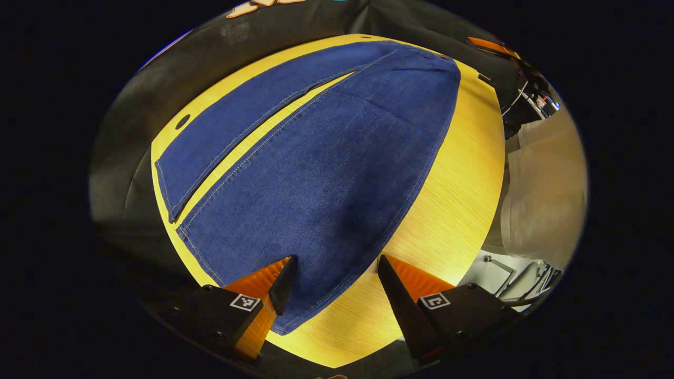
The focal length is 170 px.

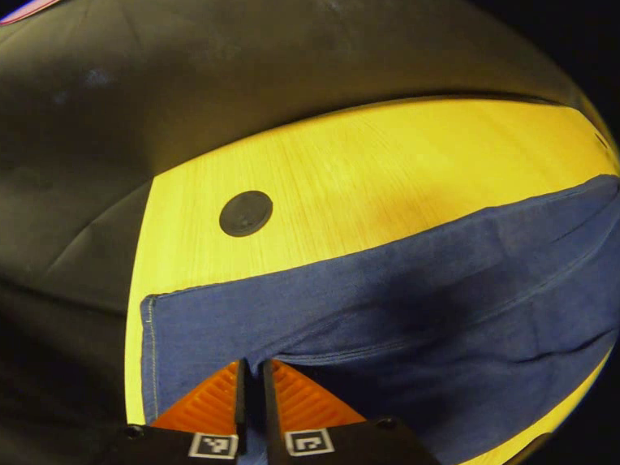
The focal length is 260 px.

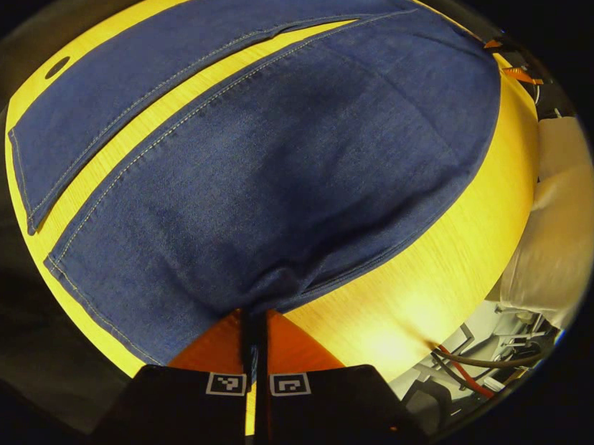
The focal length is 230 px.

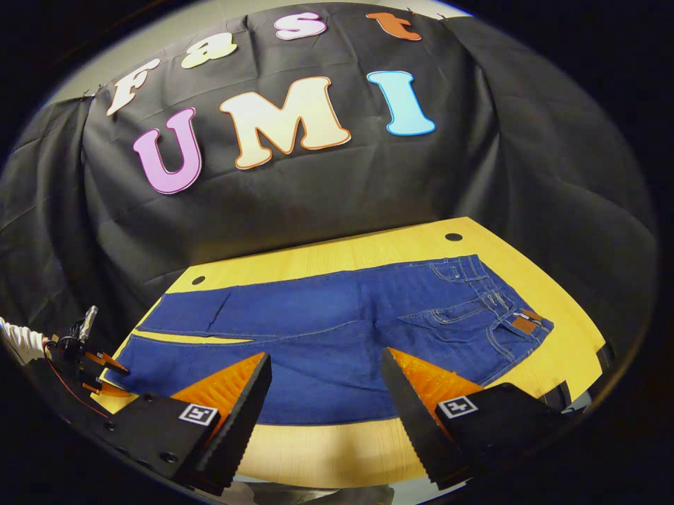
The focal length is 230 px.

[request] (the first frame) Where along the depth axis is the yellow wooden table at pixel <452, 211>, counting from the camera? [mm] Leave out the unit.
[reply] 144
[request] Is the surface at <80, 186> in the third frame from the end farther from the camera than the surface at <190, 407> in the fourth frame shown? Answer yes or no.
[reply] yes
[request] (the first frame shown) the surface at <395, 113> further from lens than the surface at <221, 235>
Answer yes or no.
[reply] yes
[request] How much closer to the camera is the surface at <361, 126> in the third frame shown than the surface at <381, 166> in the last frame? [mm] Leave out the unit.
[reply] 529
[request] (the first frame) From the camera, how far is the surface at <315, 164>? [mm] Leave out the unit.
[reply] 163
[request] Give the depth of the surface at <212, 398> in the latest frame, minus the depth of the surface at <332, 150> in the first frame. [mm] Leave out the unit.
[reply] -90
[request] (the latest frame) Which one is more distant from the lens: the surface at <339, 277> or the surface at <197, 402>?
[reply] surface at <339, 277>
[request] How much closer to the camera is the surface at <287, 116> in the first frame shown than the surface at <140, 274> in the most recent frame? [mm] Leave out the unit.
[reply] 556
